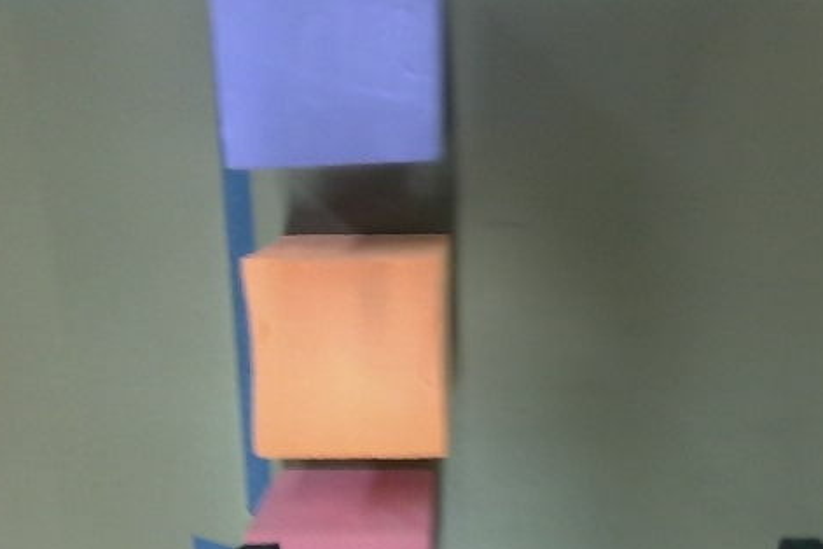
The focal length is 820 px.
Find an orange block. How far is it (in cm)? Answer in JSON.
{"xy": [348, 310], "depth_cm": 24.3}
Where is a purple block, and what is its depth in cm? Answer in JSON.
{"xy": [325, 28], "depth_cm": 22.1}
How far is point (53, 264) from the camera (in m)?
0.30
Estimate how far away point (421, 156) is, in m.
0.23
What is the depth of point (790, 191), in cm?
29.2
